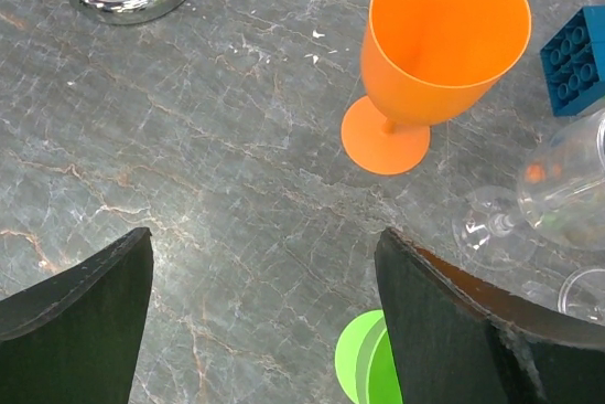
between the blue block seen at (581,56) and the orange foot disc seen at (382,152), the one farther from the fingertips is the blue block.
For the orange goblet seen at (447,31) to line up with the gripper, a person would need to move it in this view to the left.
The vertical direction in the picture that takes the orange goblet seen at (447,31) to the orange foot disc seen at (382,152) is down.
